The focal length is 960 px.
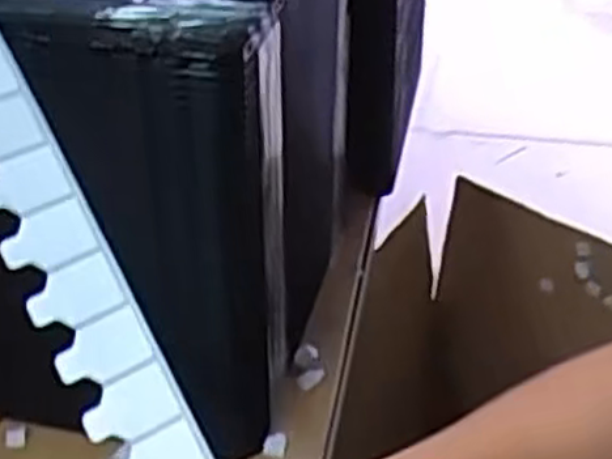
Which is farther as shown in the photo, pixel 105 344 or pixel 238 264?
pixel 238 264

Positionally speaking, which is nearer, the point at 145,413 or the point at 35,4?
the point at 145,413

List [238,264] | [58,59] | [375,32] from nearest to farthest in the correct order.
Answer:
[58,59]
[238,264]
[375,32]

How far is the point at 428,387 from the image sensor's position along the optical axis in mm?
1351

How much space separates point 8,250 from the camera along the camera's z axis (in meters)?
0.308

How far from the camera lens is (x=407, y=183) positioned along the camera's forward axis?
225.8 cm

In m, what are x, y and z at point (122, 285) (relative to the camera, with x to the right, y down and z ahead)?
(-0.060, 0.018, 0.316)

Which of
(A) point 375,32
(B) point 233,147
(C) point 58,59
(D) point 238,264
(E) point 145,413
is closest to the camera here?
(E) point 145,413

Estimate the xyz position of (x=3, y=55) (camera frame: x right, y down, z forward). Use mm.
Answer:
(-103, -59, 323)

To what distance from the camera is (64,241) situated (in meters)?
0.314

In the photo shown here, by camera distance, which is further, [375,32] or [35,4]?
[375,32]

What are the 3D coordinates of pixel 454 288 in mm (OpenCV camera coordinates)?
(201, 79, 1303)

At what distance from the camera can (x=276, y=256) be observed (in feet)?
2.627

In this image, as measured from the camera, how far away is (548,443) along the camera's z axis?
1.363 feet

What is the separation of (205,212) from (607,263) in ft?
1.984

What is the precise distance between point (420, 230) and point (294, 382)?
1.398 feet

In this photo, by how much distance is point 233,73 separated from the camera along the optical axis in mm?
626

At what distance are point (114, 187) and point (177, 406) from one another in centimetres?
39.0

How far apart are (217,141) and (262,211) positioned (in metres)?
0.090

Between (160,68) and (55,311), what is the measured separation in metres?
0.332

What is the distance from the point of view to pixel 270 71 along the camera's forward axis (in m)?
0.668

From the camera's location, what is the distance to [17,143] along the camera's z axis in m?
0.317

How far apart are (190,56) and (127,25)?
65 mm
